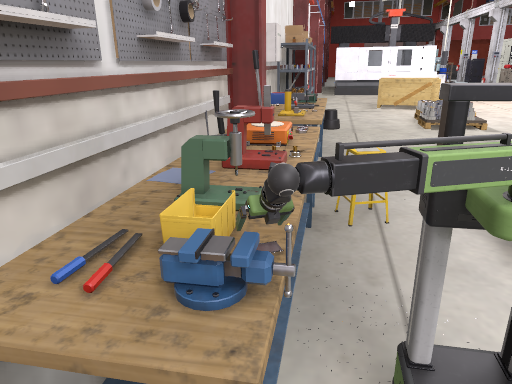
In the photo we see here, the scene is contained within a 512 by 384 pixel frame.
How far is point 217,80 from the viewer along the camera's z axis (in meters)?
2.98

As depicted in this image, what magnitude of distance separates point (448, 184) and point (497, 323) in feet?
5.51

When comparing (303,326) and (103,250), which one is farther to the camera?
(303,326)

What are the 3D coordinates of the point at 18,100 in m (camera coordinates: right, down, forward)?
(-0.691, -0.266, 1.110)

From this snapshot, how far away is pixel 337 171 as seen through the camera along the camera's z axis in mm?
831

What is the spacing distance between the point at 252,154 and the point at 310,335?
3.317 feet

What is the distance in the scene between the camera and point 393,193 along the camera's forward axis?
13.804 ft

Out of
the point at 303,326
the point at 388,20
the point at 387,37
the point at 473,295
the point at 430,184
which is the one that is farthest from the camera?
the point at 388,20

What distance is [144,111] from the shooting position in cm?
185.3

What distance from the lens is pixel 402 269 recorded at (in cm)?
267.1

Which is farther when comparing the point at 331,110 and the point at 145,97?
the point at 331,110

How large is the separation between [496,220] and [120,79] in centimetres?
142.9

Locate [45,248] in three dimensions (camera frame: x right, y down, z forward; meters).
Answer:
(-0.613, 0.164, 1.110)

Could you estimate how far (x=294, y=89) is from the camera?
659.9 centimetres

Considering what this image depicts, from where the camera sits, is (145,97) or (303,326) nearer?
(145,97)

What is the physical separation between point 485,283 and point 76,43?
2.66 meters

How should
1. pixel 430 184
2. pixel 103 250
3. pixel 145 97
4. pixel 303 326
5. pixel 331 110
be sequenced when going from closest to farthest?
pixel 430 184 < pixel 103 250 < pixel 145 97 < pixel 303 326 < pixel 331 110

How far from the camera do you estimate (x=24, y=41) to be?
1.09 m

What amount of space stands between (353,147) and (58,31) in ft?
3.33

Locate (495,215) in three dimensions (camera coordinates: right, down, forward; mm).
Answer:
(625, 61, 995)

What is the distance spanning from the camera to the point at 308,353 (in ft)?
6.27

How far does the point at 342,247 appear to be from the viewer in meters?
3.00

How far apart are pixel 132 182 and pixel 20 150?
2.178 feet
